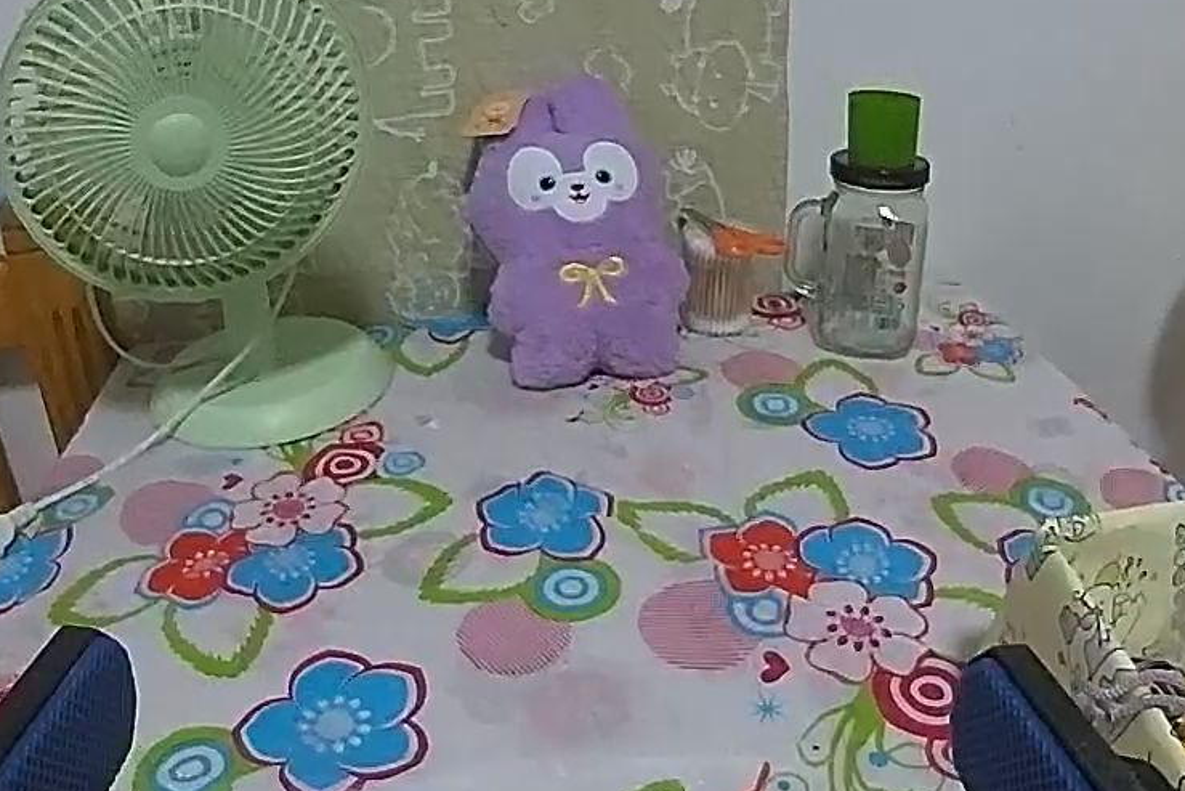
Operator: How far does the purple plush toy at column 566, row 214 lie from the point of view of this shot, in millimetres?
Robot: 667 millimetres
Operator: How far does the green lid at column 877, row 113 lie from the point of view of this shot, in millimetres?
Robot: 633 millimetres
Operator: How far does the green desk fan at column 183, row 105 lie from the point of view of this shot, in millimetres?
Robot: 488 millimetres
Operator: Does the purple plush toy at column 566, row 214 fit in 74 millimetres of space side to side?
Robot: No
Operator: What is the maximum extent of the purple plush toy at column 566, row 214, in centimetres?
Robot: 21.4 centimetres
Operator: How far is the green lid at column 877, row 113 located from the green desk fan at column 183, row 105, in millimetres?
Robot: 445 millimetres
